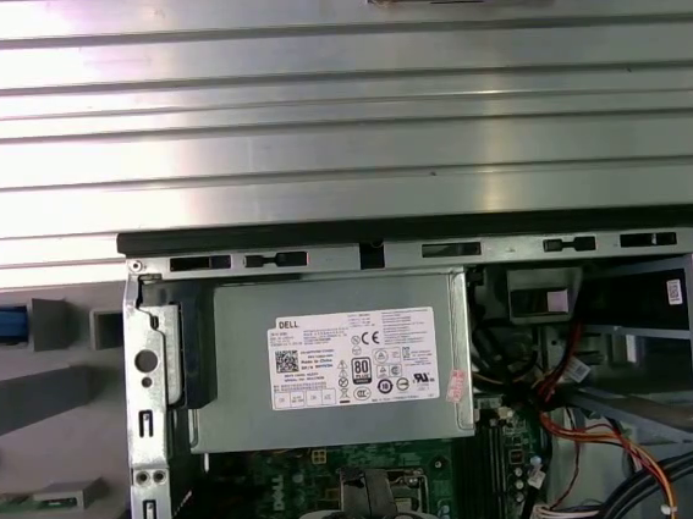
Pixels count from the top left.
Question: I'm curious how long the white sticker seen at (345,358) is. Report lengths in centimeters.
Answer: It comes to about 7.6 cm.

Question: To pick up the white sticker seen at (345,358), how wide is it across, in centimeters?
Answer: Roughly 4.2 cm.

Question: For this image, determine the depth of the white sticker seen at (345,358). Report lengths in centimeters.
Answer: The depth is 22.2 cm.

